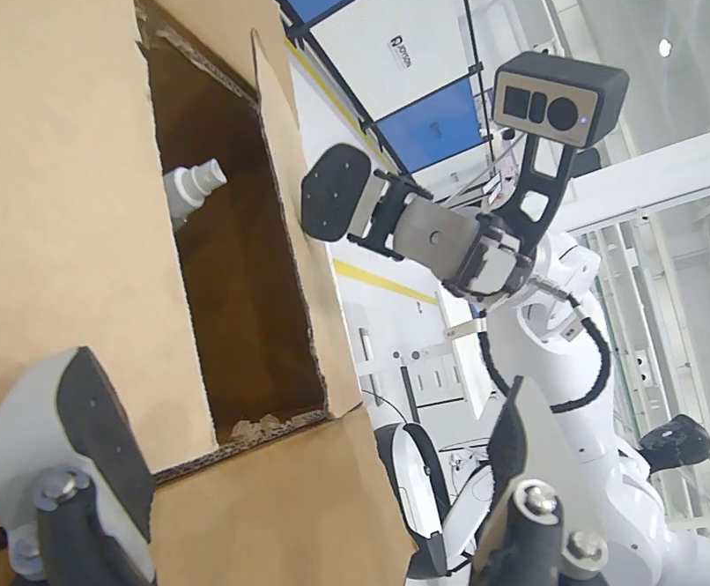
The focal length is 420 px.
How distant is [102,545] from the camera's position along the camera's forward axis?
63mm

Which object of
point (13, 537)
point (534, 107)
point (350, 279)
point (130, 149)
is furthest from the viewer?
point (350, 279)

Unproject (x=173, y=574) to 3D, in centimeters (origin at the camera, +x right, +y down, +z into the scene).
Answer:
(-6.0, 9.3, 12.0)

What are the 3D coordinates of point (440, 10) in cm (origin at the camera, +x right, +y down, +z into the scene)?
(55.4, -188.3, 313.2)

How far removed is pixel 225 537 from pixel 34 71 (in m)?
0.18

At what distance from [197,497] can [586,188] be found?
5.86m

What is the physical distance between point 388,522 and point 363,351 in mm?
2353

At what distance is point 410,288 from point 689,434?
2.79 metres

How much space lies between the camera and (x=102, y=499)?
2.78 inches

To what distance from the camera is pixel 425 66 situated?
3.62m

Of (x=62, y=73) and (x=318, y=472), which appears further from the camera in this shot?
(x=318, y=472)

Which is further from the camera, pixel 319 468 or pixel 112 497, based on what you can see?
pixel 319 468

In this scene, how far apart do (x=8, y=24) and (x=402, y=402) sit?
3050mm

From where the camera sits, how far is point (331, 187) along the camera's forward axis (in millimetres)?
267

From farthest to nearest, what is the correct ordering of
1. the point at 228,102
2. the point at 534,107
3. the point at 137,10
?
the point at 228,102, the point at 534,107, the point at 137,10

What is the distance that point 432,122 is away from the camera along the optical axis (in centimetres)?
431.4

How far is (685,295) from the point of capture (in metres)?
5.68

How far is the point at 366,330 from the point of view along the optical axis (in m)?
2.79

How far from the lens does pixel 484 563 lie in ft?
0.24

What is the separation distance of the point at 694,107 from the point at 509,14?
2296 millimetres

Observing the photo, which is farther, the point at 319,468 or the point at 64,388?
the point at 319,468

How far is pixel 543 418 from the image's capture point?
0.347 feet

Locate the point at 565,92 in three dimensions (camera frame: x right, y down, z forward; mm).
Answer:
(111, -105, 249)
